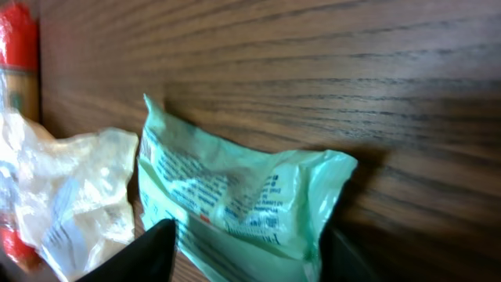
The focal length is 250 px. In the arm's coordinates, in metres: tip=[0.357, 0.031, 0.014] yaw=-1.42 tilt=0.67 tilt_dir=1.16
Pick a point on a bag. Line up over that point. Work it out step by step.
Bag: at (249, 199)
Going straight down, the gripper lands at: (247, 233)
Error right in the picture: about 0.001 m
Error up in the picture: about 0.014 m
Picture right, in the arm's axes = (cos(yaw), sin(yaw)) = (cos(-1.42), sin(-1.42)) = (0.150, -0.989)
Picture up, in the arm's axes = (-sin(yaw), cos(yaw)) = (0.989, 0.150)
Move = error right * picture right + error up * picture up = 0.001 * (0.150, -0.989) + 0.014 * (0.989, 0.150) = (0.014, 0.001) m
New position = tip + move = (0.357, 0.031) + (0.014, 0.001) = (0.371, 0.032) m
Length of the move = sqrt(0.014^2 + 0.001^2) = 0.014 m
Lined up before moving (within 0.02 m)? 0.014 < 0.02, so yes
